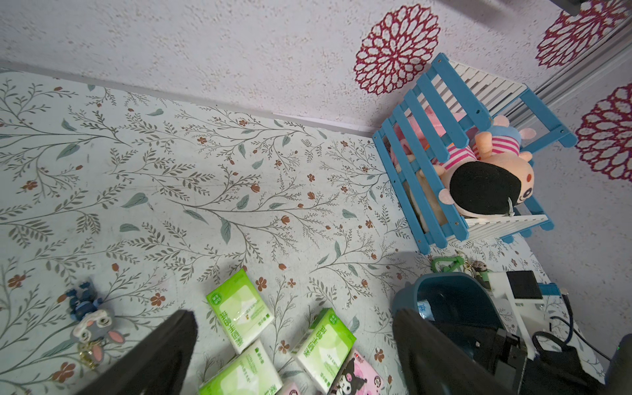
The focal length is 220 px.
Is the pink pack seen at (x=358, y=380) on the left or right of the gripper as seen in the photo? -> right
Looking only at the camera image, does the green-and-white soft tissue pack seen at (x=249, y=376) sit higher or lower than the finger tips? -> lower
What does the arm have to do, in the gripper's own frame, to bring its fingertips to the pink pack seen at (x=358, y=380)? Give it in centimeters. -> right 7.5 centimeters; down 23.7 centimeters; forward 8.9 centimeters
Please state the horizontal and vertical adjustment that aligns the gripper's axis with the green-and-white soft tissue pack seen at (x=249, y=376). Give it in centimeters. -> left 5.8 centimeters; down 19.4 centimeters
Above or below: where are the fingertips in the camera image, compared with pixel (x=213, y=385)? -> above
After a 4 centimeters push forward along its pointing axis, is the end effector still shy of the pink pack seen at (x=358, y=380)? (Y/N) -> Y
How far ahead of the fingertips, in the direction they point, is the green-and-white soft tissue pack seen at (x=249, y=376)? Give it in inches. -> about 2.9 inches
